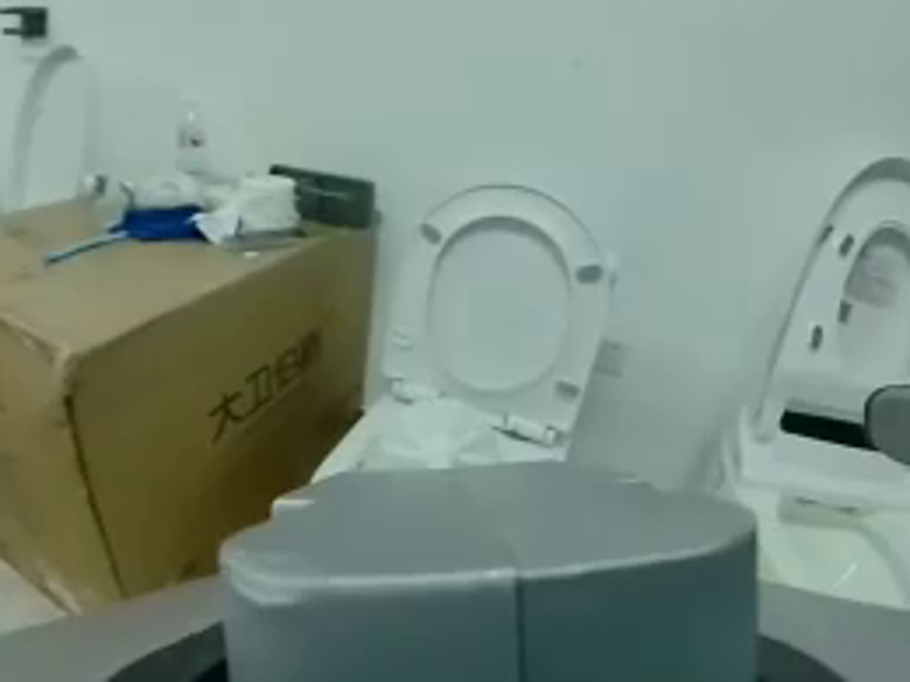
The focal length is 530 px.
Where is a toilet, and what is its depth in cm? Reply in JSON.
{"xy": [495, 320], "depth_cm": 89.5}
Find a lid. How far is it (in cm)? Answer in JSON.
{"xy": [876, 295], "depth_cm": 88.4}
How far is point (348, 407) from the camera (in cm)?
128.8
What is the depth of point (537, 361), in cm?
88.2
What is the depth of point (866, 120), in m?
0.883
